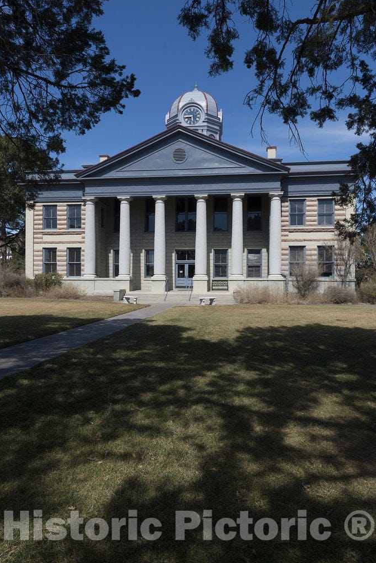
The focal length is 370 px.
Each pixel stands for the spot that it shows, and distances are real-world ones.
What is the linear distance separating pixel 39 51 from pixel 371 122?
714cm

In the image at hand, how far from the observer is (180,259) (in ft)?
108

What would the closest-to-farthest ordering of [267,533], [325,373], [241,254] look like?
1. [267,533]
2. [325,373]
3. [241,254]

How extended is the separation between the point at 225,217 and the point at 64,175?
15.2 meters

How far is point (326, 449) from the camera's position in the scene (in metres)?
3.68

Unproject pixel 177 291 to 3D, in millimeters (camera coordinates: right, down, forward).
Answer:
(-886, 813, 31048)

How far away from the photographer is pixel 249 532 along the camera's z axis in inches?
100

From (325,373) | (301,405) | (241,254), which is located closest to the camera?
(301,405)

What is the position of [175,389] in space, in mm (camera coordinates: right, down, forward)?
(-187, 1580, 5407)

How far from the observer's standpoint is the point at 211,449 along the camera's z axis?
363 centimetres

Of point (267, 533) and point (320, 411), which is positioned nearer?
point (267, 533)

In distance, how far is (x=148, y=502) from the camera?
2.80 meters

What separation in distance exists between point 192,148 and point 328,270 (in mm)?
14852

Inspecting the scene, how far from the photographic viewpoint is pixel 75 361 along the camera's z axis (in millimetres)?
6986

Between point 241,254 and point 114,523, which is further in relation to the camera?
point 241,254

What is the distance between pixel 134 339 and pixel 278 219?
871 inches

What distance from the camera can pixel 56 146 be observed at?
8.73m

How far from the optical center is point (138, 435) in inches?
155

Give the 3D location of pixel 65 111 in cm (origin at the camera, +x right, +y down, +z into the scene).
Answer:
(-275, -384, 832)

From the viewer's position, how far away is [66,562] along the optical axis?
227cm

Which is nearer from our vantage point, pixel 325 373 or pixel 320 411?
pixel 320 411

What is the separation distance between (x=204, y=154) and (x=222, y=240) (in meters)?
7.29

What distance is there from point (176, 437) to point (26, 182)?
7.96 meters
